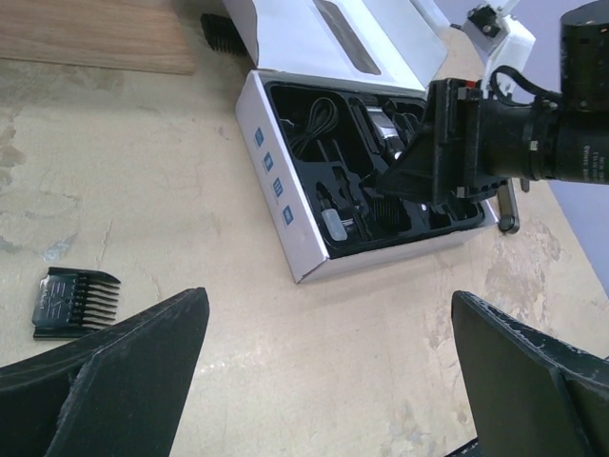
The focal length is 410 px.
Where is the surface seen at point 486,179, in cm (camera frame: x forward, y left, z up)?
(32.5, -15.2, 4.1)

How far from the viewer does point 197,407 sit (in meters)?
0.31

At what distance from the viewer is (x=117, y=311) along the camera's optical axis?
316mm

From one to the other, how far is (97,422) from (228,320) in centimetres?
26.6

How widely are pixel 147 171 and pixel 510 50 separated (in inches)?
12.75

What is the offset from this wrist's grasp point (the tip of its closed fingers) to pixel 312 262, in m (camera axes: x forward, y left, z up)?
(0.214, 0.001, -0.004)

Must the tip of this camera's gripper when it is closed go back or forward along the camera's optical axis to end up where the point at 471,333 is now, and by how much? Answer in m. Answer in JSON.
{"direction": "back", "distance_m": 0.029}

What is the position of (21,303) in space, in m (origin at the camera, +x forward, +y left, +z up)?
(0.293, 0.188, -0.050)

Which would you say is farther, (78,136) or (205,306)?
(78,136)

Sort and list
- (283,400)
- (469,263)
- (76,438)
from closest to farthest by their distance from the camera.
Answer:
(76,438) < (283,400) < (469,263)

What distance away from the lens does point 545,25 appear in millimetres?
758

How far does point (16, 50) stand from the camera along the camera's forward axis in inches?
14.52

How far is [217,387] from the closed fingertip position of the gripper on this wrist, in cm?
21.2

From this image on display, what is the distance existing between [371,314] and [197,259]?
181mm

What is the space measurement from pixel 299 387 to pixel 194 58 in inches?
14.24

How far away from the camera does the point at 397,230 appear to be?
414mm

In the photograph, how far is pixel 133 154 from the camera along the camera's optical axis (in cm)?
38.0

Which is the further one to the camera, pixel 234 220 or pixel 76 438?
pixel 234 220

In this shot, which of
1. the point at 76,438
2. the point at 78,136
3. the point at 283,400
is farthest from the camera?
the point at 78,136

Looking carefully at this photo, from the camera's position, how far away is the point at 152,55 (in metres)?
0.43

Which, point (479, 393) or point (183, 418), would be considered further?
point (183, 418)

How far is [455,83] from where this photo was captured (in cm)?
30.6

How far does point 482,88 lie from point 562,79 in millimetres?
65

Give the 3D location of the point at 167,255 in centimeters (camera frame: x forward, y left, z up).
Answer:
(35.3, 11.2, -2.3)

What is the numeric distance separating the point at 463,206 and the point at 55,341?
1.436 ft

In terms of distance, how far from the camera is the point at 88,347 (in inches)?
3.70

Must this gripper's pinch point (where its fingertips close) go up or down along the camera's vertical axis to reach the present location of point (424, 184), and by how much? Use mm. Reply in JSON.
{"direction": "up", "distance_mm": 65}
